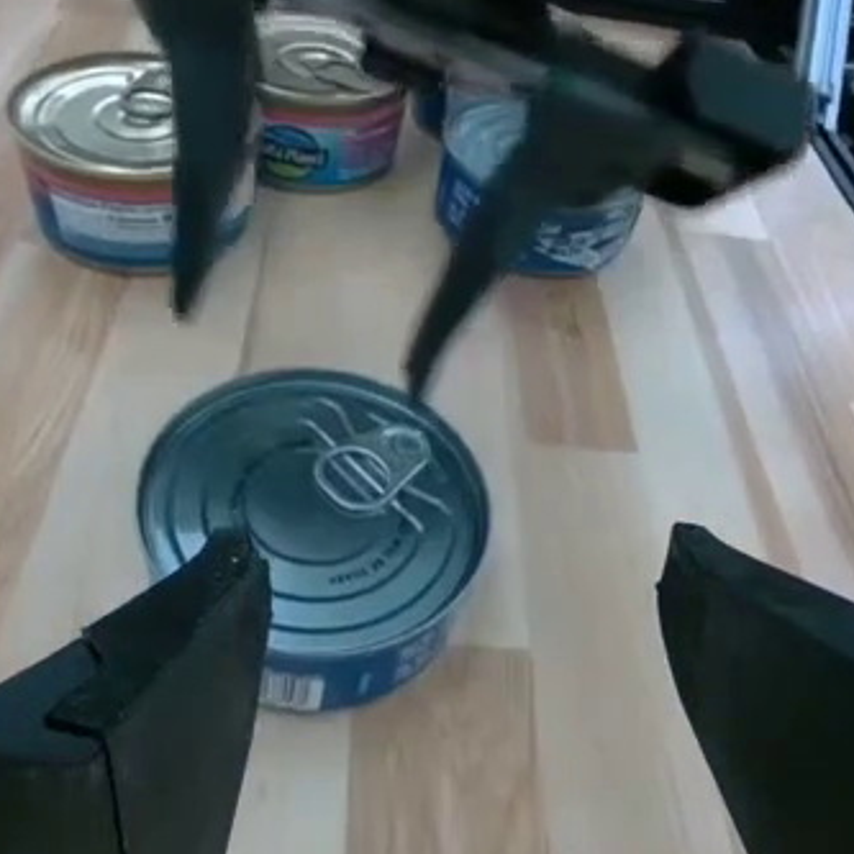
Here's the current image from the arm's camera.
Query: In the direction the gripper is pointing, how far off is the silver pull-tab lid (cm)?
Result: 8.6cm
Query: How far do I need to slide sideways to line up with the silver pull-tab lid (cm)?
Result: 2.4cm left
